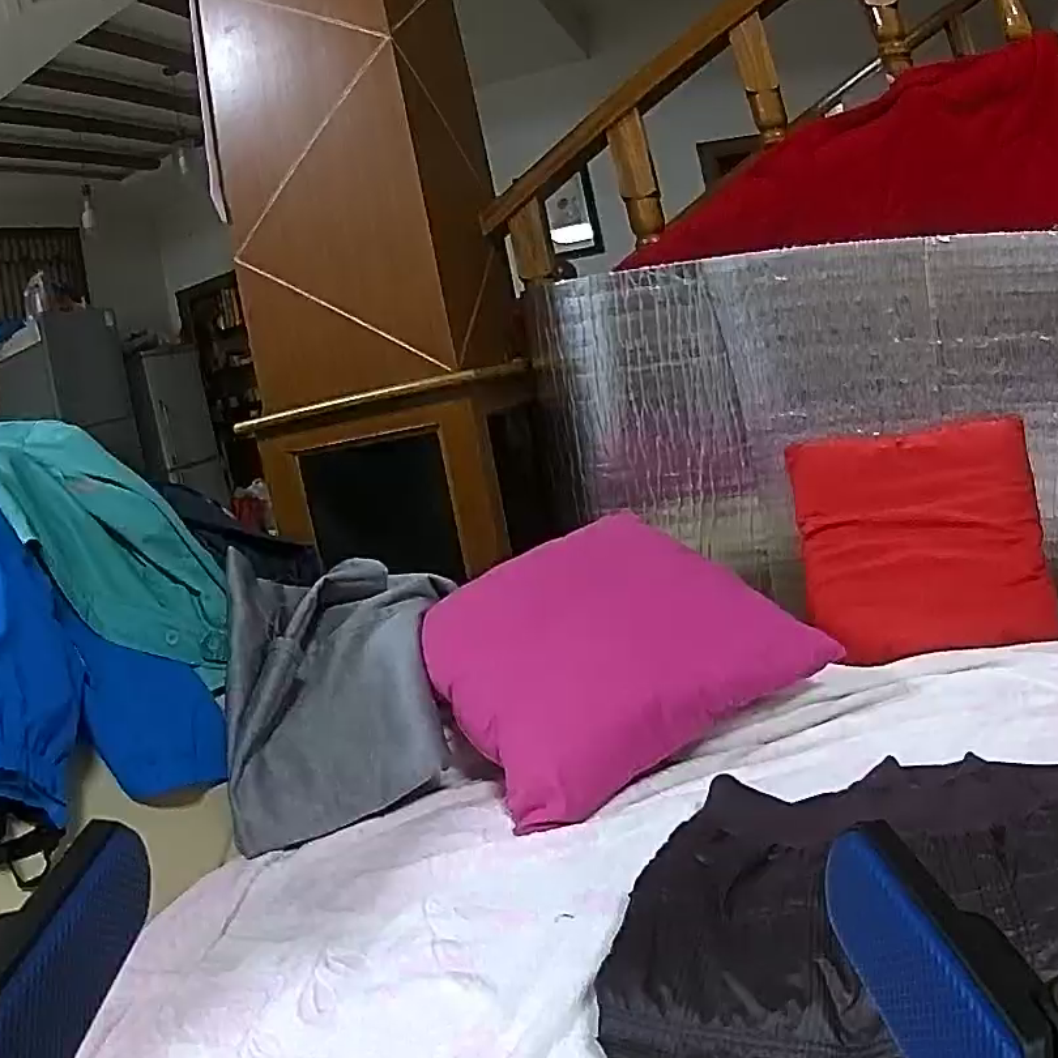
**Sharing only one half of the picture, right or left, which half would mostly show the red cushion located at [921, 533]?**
Right

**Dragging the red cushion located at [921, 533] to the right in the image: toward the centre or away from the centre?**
Away from the centre

